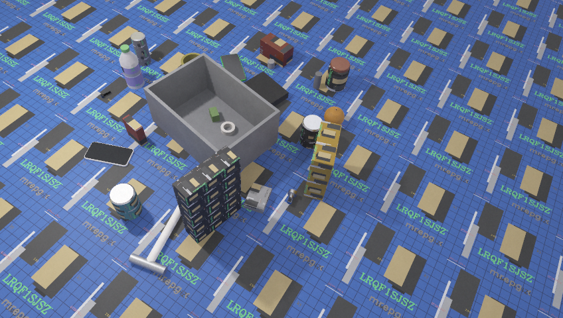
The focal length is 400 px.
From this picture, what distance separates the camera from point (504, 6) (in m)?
2.047

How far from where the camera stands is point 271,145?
1.443m

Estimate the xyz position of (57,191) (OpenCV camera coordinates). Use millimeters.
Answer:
(-715, 105, 1291)

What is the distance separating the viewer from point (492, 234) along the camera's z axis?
1315mm

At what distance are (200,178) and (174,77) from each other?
530 millimetres

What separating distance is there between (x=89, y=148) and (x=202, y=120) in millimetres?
397

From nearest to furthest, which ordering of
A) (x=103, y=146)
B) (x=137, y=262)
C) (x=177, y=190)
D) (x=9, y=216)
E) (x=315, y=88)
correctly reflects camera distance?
(x=177, y=190)
(x=137, y=262)
(x=9, y=216)
(x=103, y=146)
(x=315, y=88)

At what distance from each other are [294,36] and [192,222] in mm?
1046

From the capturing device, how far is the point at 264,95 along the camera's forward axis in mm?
1547

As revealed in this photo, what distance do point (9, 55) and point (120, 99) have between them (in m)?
0.520

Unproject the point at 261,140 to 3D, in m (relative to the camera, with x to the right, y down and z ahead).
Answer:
(-0.068, -0.063, 1.353)

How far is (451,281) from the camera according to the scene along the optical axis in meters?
1.214

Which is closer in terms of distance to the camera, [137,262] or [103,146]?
[137,262]

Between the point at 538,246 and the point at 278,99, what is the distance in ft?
3.311

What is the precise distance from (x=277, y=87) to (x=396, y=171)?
1.802ft

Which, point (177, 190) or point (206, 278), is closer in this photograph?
point (177, 190)

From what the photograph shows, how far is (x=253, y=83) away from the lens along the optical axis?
5.179 feet

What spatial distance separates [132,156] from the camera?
1.387m

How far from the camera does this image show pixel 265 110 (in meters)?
1.368

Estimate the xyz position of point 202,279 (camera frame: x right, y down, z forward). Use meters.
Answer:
(-0.228, 0.349, 1.165)

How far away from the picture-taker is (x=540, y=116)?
1631mm

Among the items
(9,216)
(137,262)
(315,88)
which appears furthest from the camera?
(315,88)

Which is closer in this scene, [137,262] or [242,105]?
[137,262]
